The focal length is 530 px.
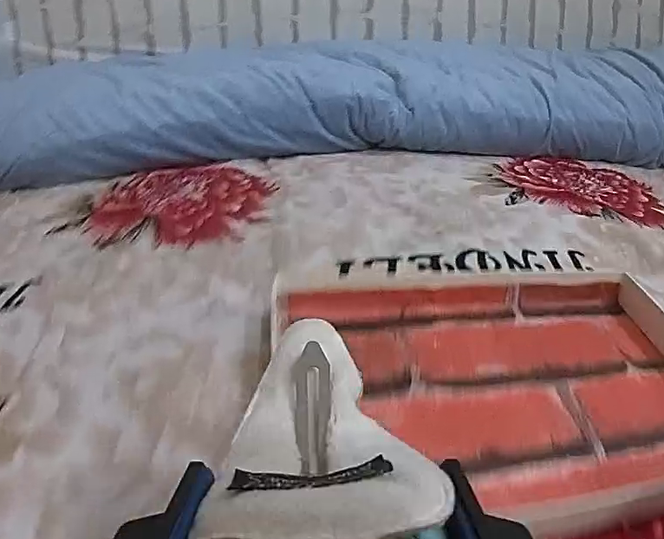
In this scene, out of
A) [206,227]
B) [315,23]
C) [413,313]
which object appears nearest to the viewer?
[413,313]

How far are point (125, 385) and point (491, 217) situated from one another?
449 millimetres

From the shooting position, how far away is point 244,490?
0.097 metres

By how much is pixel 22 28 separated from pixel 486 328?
119.4 centimetres

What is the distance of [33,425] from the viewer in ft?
1.070

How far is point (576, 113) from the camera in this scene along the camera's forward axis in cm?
81.7

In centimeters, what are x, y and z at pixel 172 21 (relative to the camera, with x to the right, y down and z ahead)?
(-34.5, -56.4, 107.0)

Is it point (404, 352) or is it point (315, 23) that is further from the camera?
point (315, 23)

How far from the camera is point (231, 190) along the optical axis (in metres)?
0.706

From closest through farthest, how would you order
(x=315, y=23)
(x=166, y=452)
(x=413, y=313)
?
(x=166, y=452)
(x=413, y=313)
(x=315, y=23)

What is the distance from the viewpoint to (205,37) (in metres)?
1.101

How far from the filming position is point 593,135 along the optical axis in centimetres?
82.0

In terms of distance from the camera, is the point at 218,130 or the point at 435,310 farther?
the point at 218,130

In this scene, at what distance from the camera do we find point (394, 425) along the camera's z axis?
0.332 meters

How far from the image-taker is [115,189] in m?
0.732

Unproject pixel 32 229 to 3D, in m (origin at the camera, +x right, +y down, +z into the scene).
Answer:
(-0.393, -0.064, 0.630)

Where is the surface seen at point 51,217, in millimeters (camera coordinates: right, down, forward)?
(-379, -81, 659)

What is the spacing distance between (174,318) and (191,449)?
0.500 feet

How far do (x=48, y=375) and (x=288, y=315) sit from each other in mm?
202

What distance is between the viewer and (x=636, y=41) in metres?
1.181

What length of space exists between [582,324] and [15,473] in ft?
1.517

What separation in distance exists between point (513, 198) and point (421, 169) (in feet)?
0.481

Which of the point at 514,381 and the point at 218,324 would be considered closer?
the point at 514,381
